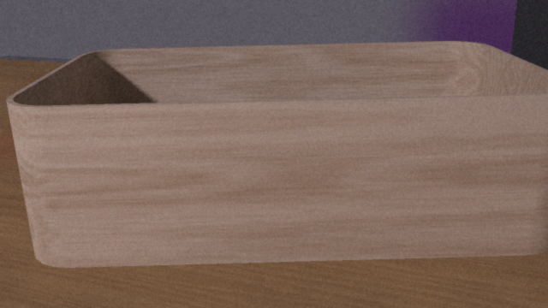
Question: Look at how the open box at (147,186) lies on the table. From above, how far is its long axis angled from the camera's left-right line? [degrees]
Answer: 1 degree.

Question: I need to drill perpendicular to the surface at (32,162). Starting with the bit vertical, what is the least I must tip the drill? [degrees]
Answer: 90 degrees.

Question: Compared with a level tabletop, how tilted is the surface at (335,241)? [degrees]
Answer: 90 degrees.

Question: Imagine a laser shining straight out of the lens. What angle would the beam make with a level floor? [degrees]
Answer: 20 degrees.

